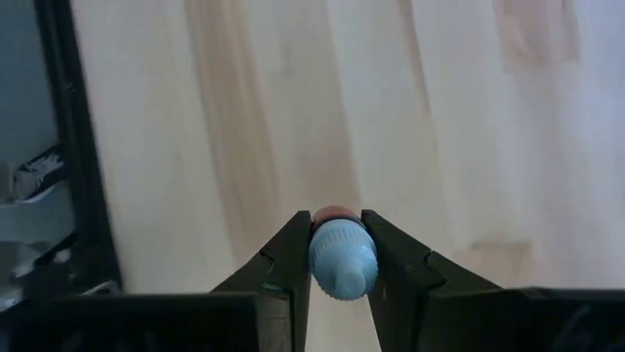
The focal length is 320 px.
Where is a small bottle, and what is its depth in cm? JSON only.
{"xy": [342, 249], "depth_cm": 7.2}
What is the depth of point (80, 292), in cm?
14.9
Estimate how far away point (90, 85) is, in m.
0.179
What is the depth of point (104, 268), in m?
0.174
